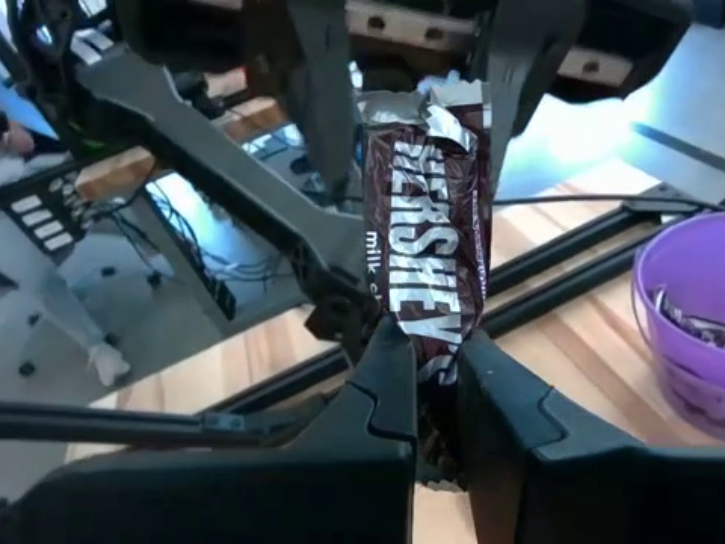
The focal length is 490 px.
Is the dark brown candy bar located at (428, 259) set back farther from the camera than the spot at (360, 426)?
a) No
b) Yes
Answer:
b
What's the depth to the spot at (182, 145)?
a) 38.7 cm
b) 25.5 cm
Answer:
a
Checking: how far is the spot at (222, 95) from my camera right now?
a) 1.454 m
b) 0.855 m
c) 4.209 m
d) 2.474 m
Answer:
a
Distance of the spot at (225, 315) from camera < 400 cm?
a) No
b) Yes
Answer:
b
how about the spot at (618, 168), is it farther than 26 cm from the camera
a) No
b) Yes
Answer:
b
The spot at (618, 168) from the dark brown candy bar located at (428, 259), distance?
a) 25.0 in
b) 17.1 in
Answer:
a
